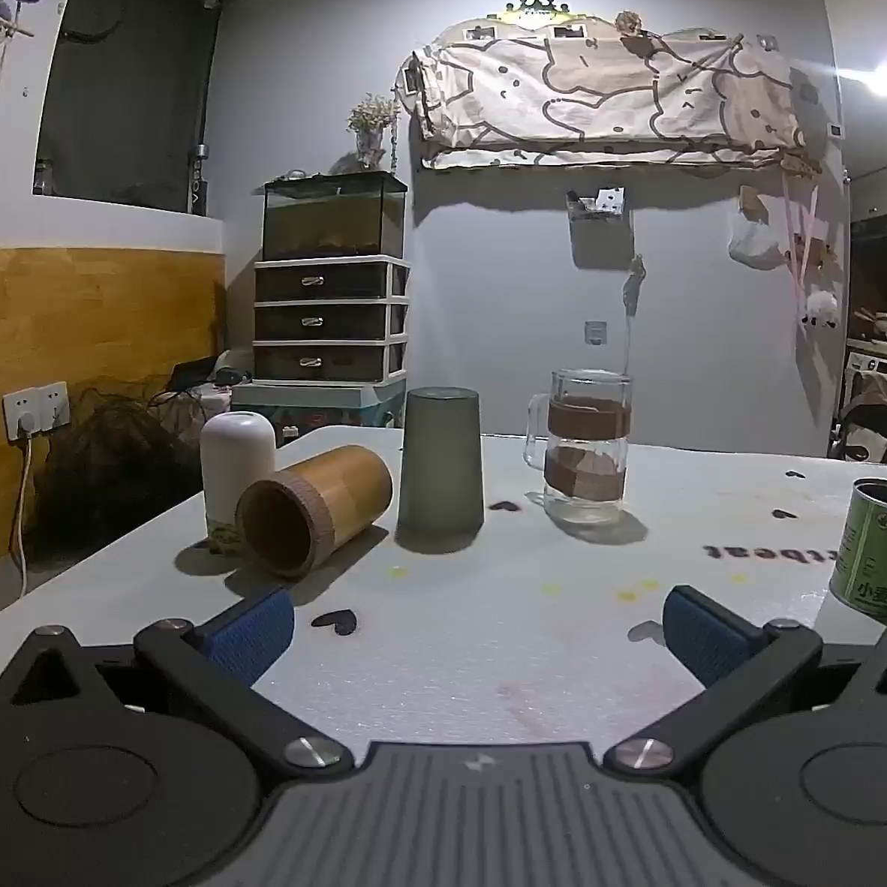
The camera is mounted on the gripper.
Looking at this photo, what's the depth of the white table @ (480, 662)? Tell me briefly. Depth: 288 mm.
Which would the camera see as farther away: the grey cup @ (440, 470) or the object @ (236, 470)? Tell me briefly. Probably the grey cup.
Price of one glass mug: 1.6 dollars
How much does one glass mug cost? One glass mug costs 1.6 dollars.
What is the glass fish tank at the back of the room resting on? The glass tank is resting on top of a set of dark drawers with a white frame.
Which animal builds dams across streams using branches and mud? The beaver builds dams across streams using branches and mud.
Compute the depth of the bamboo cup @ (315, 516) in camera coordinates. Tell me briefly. 348 mm, roughly.
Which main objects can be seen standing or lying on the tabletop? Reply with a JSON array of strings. ["white rounded container", "bamboo cup", "grey-green cup", "clear glass mug with brown bands", "green can"]
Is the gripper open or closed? It is open.
